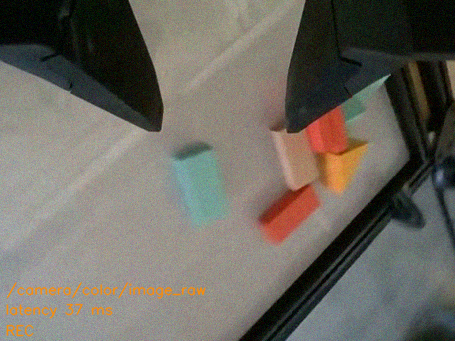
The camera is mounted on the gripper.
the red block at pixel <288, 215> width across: 35 mm.
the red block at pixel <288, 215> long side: 67 mm.
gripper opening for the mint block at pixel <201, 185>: 34 mm.
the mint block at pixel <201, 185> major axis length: 65 mm.
